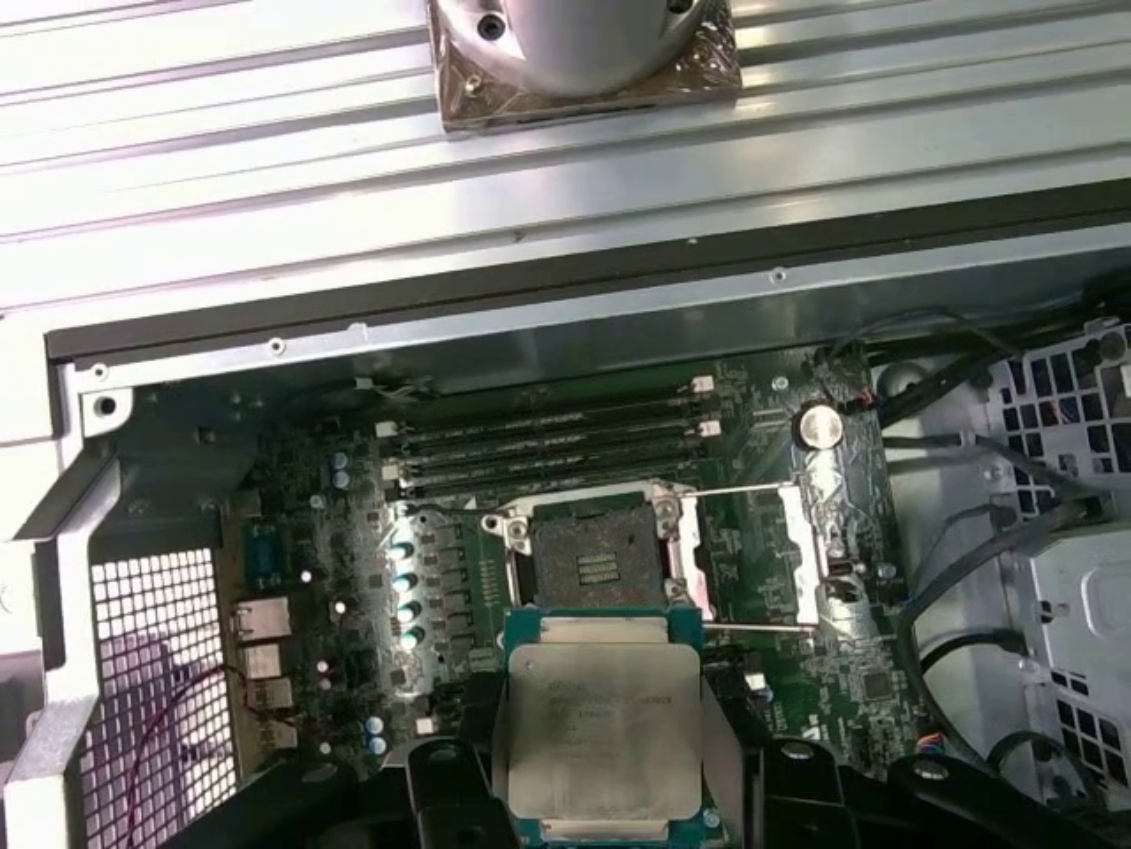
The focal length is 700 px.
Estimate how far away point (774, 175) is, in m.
0.366
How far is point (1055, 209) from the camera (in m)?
0.188
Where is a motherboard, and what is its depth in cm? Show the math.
Location: (716, 487)
Edge pixels: (237, 621), (898, 555)
Span in the image = √((898 - 237)² + (621 - 555)²) = 664 px
True span ≈ 30.2 cm
Distance = focal length · true span / span in the image = 700 · 30.2 / 664 = 31.8 cm
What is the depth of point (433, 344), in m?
0.196
